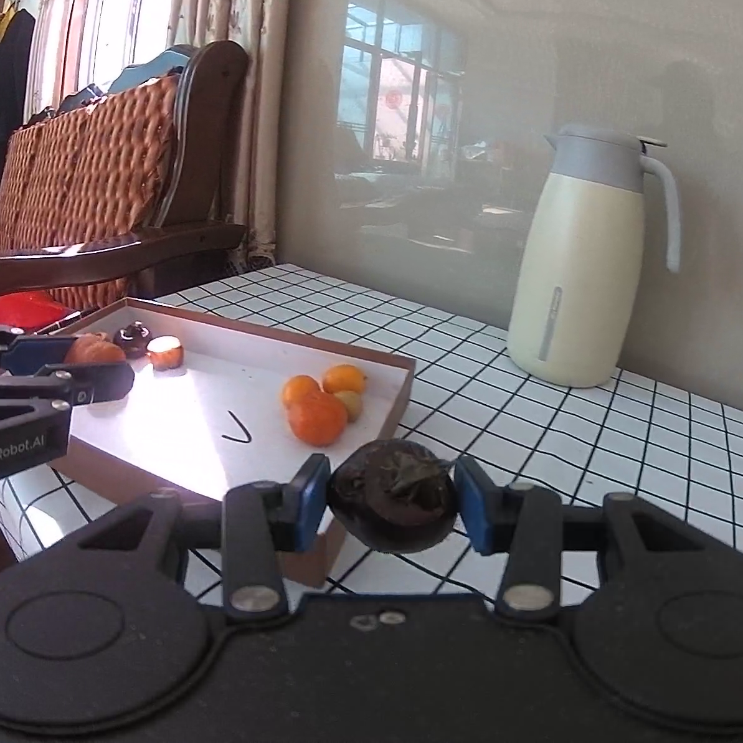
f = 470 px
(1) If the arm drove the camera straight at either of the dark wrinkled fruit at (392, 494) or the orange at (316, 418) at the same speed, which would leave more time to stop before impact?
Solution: the orange
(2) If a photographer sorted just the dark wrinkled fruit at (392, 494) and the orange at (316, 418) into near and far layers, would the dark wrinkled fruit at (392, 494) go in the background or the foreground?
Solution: the foreground
